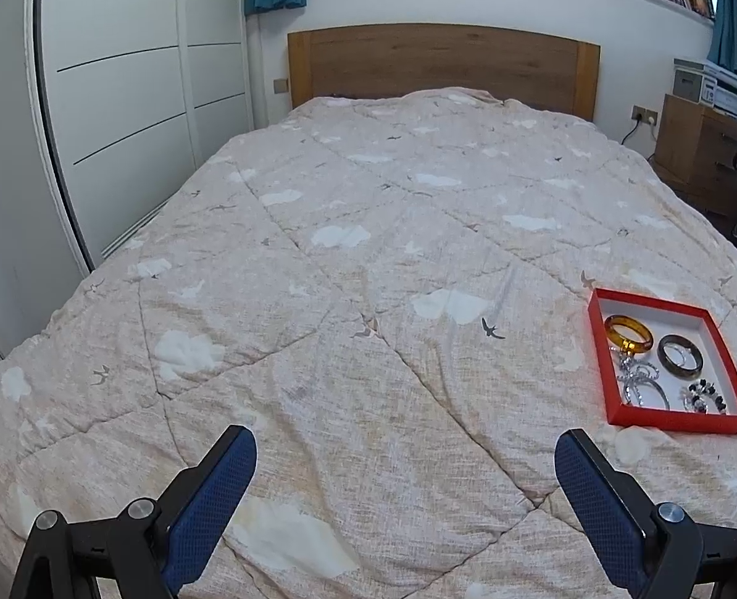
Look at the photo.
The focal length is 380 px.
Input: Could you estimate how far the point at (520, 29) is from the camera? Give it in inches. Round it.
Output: Estimated at 55 inches.
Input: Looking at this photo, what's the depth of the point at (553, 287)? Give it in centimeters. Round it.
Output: It's about 50 centimeters away.
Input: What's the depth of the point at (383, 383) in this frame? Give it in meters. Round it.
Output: Close to 0.40 meters.
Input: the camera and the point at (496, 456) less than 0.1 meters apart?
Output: no
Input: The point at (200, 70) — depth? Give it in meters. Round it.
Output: Its depth is about 1.33 meters.
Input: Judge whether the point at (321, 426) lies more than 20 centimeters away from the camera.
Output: yes
